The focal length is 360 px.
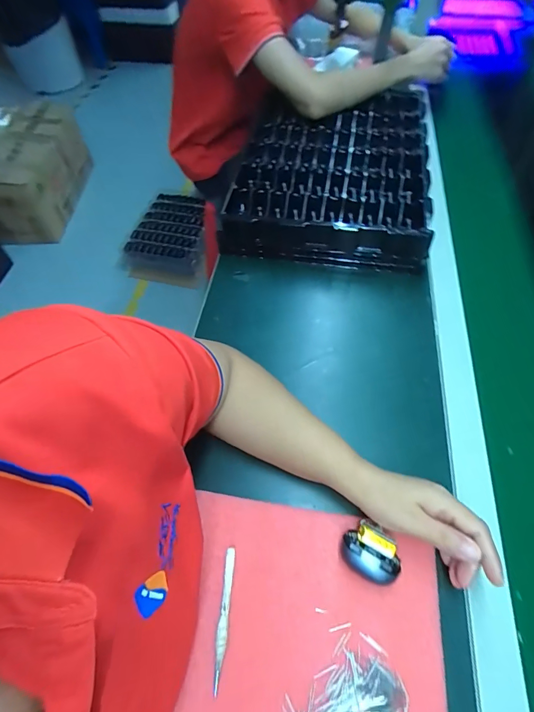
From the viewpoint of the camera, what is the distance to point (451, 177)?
1.194 m

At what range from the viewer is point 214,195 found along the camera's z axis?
0.999m

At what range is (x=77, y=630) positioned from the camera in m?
0.178

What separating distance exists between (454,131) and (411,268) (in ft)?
2.952

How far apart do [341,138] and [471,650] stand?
828mm

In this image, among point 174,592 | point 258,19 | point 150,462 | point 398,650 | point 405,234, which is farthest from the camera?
point 258,19

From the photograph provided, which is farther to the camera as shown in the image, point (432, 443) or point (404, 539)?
point (432, 443)

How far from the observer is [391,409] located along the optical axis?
463 millimetres

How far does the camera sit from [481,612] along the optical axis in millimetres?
346

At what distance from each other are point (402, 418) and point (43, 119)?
89.29 inches

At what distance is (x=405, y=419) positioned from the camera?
17.86 inches

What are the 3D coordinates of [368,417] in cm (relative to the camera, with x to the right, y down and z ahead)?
(12.9, 7.8, 46.1)

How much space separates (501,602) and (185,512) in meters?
0.314

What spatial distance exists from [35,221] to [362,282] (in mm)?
1659

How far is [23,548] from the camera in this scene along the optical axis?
0.166 meters

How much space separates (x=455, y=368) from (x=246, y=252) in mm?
370

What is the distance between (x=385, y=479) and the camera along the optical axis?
0.358 m

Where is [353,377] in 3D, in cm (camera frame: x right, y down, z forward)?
(11.6, 3.0, 49.0)

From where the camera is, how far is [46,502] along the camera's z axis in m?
0.168

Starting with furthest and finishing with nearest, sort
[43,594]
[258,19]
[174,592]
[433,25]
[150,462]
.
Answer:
[433,25] → [258,19] → [174,592] → [150,462] → [43,594]

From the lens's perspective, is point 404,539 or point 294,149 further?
point 294,149

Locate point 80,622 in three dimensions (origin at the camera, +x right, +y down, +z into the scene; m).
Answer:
(-0.091, 0.131, 0.178)

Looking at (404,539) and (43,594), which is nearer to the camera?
(43,594)
